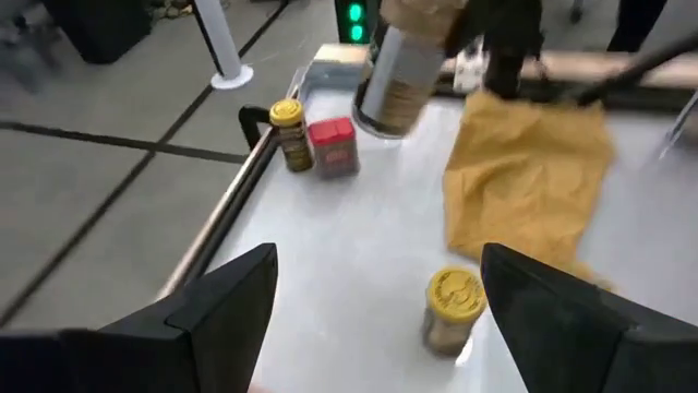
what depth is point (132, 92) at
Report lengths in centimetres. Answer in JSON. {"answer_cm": 257.8}
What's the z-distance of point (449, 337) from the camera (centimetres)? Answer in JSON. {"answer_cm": 33.0}
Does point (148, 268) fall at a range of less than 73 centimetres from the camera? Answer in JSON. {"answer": false}
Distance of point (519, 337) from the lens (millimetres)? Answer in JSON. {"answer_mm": 87}
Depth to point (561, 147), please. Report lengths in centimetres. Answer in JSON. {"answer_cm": 53.0}
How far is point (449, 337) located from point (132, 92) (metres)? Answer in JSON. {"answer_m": 2.967}
